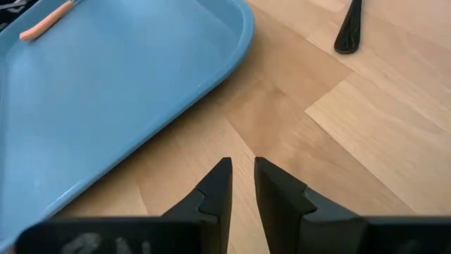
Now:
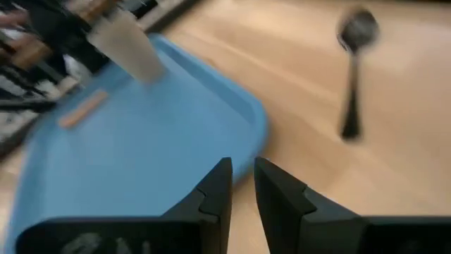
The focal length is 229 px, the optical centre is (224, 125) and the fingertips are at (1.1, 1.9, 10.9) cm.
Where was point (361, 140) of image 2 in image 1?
[357, 51]
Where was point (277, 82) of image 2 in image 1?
out of view
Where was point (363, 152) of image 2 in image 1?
[356, 64]
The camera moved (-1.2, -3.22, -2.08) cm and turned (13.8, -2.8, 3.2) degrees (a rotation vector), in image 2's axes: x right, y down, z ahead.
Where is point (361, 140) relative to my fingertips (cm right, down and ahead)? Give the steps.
Same point in image 1: (357, 51)
Lens distortion: small
Corrected for the turn = (357, 51) rotated by (-13.8, 2.8, -3.2) degrees = (362, 100)
Shift in y = 100 − 140 = -40 px
Pixels from centre = 100 − 125 = -25 px
Depth = (focal length × move down − pixels from centre × move ahead) / shift = (229 × (-3.22) − (-25) × (-2.08)) / (-40) = (-737.38 − 52) / (-40) = -789.38 / (-40) = 19.7 cm
Right of the camera = (x − centre x) × depth / focal length = (361 − 224) × 19.7 / 229 = 11.8 cm
Down from the camera = (y − centre y) × depth / focal length = (140 − 125) × 19.7 / 229 = 1.3 cm
Offset = (right, down, depth) − fingertips = (11.8, 1.3, 19.7) − (1.1, 1.9, 10.9) = (10.7, -0.6, 8.8) cm
Between the fingers? no
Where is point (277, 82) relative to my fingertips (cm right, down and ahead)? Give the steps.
Same point in image 1: out of view, so can't triangulate
Estimated depth ≈ 27.1 cm
Right of the camera = (x − centre x) × depth / focal length = (277 − 224) × 27.1 / 229 = 6.3 cm
Down from the camera = (y − centre y) × depth / focal length = (82 − 125) × 27.1 / 229 = -5.1 cm
Offset = (right, down, depth) − fingertips = (6.3, -5.1, 27.1) − (1.1, 1.9, 10.9) = (5.2, -7.0, 16.2) cm
Between the fingers? no
